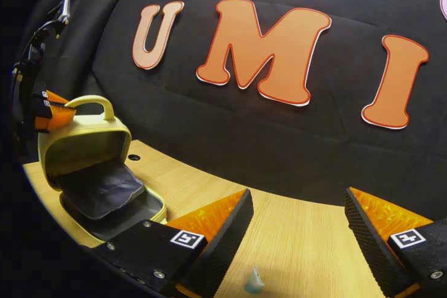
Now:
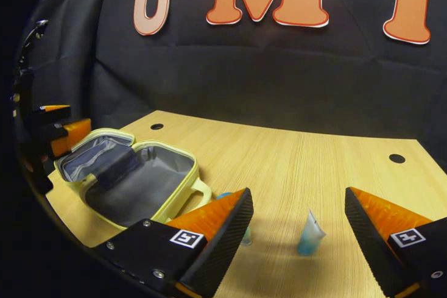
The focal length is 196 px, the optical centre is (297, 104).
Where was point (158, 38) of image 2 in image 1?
[151, 75]
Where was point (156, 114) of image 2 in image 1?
[136, 144]
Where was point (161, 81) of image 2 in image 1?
[146, 117]
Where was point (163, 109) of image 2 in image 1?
[143, 141]
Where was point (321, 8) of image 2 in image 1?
[304, 87]
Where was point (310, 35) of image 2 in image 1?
[290, 112]
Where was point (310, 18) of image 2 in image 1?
[292, 96]
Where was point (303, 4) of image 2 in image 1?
[288, 80]
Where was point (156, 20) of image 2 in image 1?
[152, 56]
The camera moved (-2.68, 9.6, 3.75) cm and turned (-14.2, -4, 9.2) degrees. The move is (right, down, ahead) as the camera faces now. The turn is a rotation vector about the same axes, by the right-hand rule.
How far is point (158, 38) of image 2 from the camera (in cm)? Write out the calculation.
In image 1: (151, 75)
Lens distortion: too large to triangulate
Estimated depth ≈ 56.3 cm
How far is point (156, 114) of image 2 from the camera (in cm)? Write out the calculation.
In image 1: (136, 144)
Lens distortion: too large to triangulate
Estimated depth ≈ 70.8 cm
